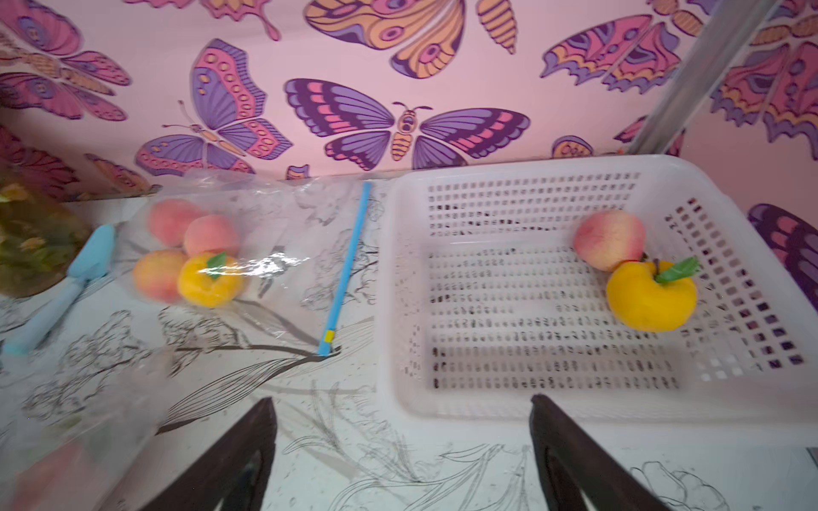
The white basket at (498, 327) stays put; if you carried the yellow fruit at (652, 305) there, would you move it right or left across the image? left
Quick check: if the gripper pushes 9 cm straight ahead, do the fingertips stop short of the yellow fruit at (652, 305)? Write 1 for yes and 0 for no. 1
